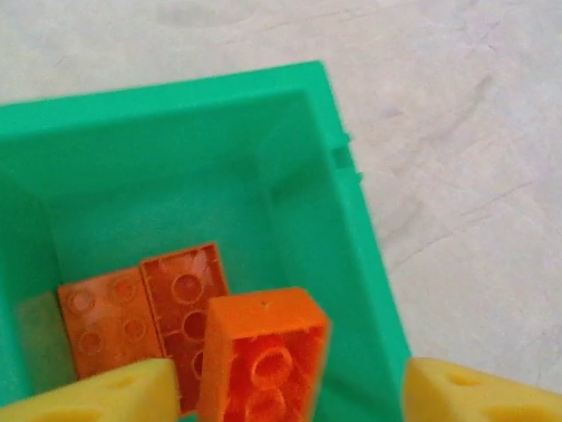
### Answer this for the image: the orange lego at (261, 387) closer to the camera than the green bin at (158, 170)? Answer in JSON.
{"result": true}

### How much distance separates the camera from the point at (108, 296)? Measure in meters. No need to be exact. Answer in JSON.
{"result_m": 0.17}

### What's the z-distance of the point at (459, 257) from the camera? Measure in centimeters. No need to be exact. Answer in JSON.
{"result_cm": 24}

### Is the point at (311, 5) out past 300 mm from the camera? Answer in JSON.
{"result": false}

